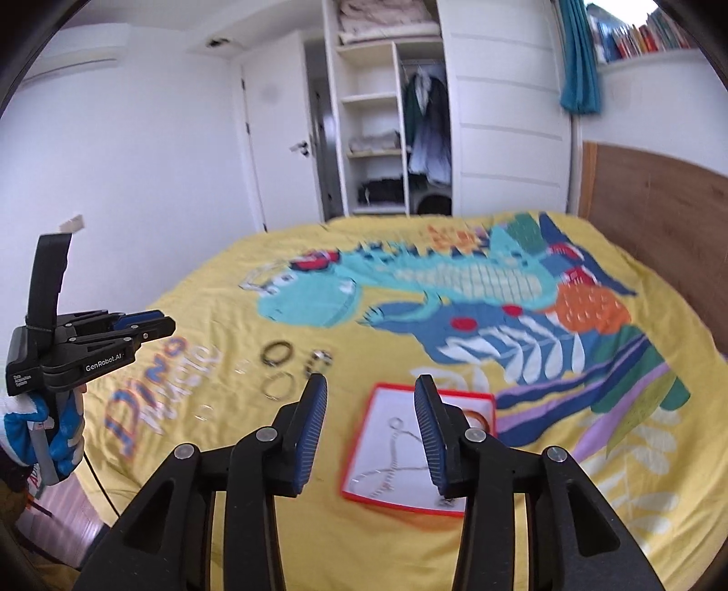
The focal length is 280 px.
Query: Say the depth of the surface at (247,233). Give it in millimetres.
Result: 2419 millimetres.
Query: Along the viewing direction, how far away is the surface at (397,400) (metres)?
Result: 0.476 metres.
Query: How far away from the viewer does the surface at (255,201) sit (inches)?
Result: 92.8 inches.
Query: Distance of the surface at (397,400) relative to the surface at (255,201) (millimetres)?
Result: 2498 millimetres.
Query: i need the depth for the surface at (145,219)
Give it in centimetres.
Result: 134.5 centimetres.
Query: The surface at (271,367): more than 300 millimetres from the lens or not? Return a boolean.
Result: True
